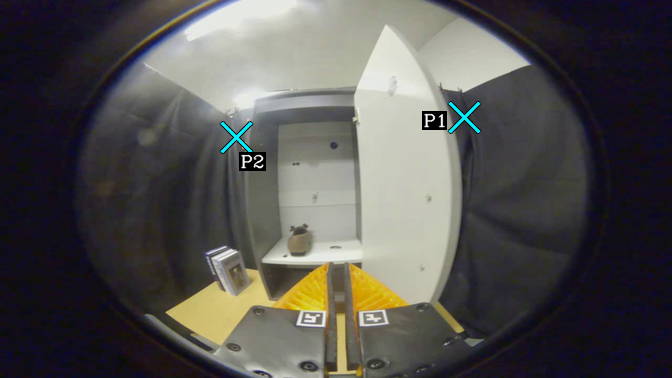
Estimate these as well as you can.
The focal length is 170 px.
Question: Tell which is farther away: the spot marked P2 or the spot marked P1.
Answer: the spot marked P2

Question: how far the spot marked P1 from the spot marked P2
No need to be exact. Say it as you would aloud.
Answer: one hundred eighteen centimetres

